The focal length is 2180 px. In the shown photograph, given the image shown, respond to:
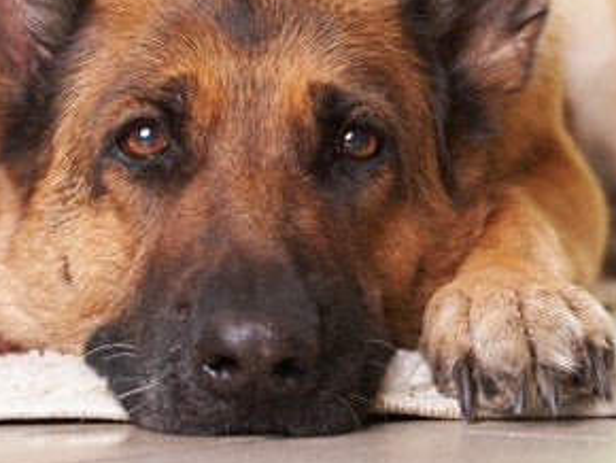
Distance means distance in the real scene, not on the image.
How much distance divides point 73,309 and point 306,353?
0.64 meters

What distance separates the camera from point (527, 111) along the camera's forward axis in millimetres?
3324

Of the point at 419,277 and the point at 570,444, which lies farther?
the point at 419,277

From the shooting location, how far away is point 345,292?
255 centimetres

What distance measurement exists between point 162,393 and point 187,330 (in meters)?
0.08

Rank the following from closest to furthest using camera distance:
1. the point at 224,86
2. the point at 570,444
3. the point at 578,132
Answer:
the point at 570,444
the point at 224,86
the point at 578,132

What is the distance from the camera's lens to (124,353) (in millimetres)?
2557

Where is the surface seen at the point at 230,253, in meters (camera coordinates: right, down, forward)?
(-0.09, 0.03, 2.45)

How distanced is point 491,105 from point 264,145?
55 centimetres

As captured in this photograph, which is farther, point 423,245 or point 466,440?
point 423,245

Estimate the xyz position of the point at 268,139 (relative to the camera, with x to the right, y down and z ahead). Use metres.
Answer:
(-0.05, -0.11, 2.64)

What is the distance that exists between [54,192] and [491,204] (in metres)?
0.61

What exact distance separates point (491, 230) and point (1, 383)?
2.50 ft

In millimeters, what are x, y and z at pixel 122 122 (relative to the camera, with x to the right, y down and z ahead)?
(-236, -139, 2762)

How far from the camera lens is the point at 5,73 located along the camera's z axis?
119 inches

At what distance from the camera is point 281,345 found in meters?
2.36

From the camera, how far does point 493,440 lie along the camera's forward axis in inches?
90.1

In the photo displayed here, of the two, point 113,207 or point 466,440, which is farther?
point 113,207

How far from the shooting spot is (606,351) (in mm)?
2517

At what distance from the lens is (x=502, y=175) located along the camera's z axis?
10.5ft

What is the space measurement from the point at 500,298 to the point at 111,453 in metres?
0.55

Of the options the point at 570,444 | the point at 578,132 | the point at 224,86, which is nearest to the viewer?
the point at 570,444

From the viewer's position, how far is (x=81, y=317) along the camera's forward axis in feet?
9.56
